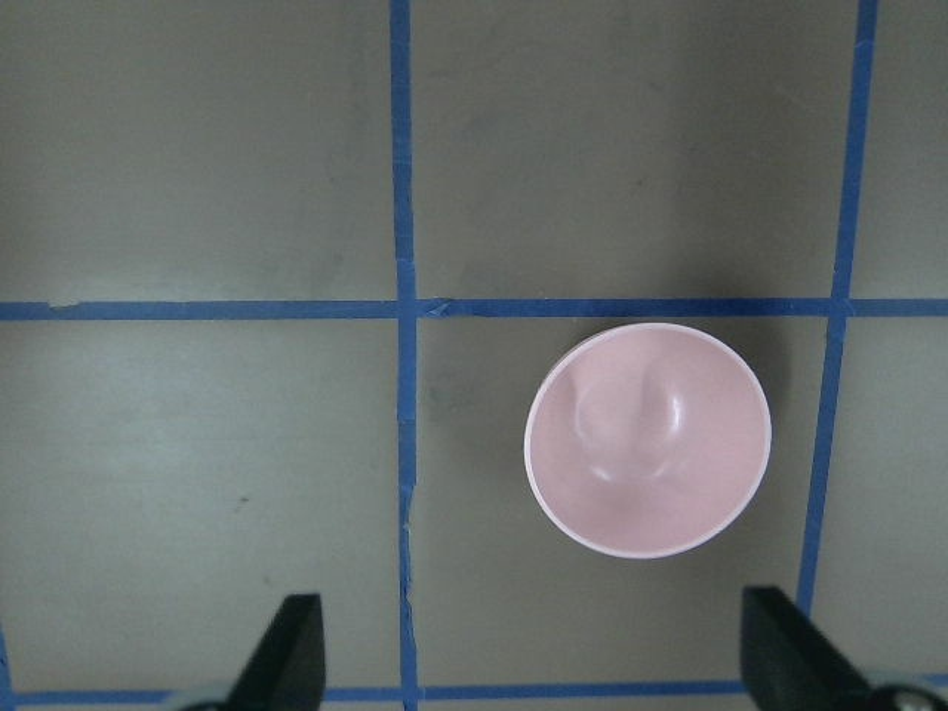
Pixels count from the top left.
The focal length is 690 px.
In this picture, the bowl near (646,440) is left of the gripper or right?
right
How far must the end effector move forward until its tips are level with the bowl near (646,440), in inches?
8.9 in
